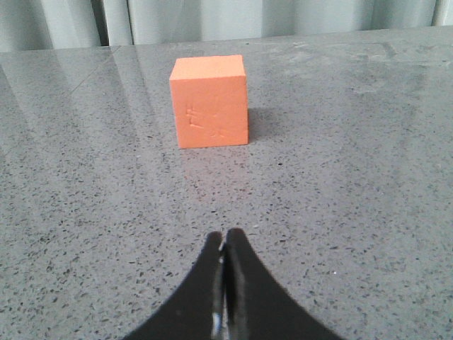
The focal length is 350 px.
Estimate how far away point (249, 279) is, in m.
0.083
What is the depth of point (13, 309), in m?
0.174
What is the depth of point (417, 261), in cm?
18.2
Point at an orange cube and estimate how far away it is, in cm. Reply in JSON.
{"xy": [208, 85], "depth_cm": 27.0}
